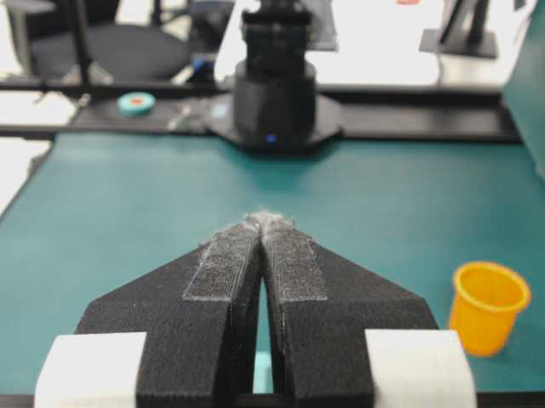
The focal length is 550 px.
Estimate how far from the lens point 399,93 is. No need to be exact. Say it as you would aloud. one hundred one centimetres
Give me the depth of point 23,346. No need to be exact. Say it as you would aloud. fifty centimetres
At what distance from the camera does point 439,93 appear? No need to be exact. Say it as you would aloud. one hundred centimetres
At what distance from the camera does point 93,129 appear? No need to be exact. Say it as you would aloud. eighty-nine centimetres
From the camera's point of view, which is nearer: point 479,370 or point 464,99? point 479,370
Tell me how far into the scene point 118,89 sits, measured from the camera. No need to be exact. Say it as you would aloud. one hundred five centimetres
